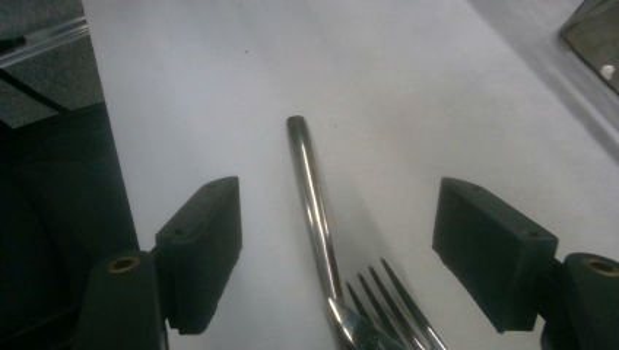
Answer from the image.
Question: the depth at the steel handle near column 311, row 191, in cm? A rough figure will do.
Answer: Approximately 15 cm.

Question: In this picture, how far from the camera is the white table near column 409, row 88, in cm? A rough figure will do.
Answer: Approximately 17 cm.

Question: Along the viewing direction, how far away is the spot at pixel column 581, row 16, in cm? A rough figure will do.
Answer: Approximately 16 cm.

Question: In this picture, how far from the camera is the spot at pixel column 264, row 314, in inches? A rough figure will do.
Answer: Approximately 5 in.

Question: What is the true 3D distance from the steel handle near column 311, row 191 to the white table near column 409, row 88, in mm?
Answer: Approximately 77 mm.

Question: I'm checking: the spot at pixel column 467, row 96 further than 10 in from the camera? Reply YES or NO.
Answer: NO.

